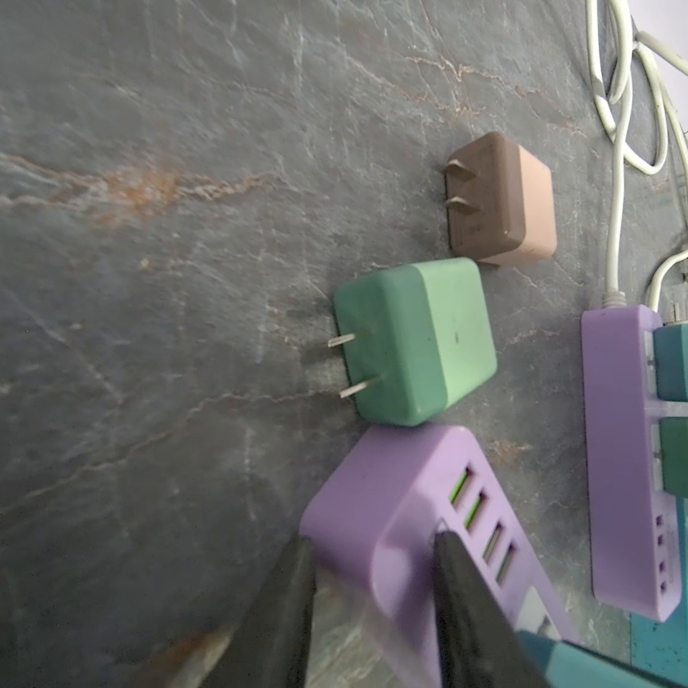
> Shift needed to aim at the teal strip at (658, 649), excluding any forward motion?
18.3cm to the right / 18.1cm down
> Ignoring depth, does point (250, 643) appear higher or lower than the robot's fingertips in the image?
Lower
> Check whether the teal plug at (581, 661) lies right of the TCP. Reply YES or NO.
YES
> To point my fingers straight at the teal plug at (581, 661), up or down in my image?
Down
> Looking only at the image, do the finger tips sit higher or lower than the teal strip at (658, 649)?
Higher
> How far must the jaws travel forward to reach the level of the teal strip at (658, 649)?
About 6.9cm
